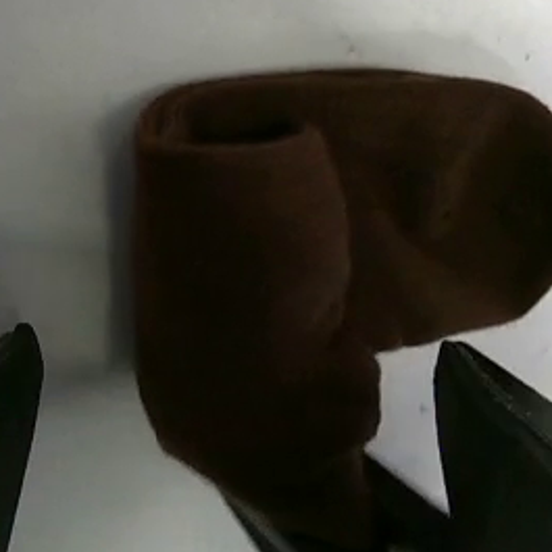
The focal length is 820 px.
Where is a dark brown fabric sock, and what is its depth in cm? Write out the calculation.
Pixel: (330, 219)
Edges: (362, 69), (362, 544)
Apparent size = 544 - 69 = 475 px
True size ≈ 9.5 cm
Distance = focal length · true size / apparent size = 820 · 9.5 / 475 = 16.4 cm
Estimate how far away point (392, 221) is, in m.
0.185
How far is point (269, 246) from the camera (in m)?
0.146
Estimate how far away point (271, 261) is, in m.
0.147
